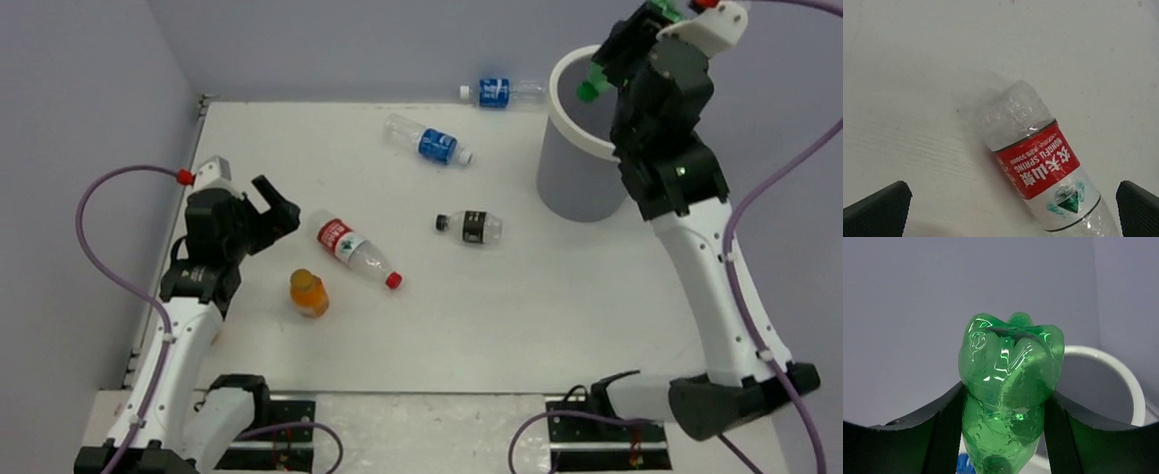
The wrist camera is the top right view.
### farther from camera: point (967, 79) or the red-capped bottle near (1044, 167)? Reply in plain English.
Point (967, 79), by depth.

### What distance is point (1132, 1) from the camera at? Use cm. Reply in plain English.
43.7 cm, roughly.

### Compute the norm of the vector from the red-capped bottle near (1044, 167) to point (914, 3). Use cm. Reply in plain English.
18.9 cm

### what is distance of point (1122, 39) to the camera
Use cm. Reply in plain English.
42.1 cm or so.

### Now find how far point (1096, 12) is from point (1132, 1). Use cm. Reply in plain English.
The distance is about 6.2 cm.

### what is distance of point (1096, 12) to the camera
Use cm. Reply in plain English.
Close to 41.1 cm.

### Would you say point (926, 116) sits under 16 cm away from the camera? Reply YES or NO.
NO

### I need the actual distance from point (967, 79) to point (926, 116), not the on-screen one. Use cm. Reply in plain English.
The distance is about 5.4 cm.

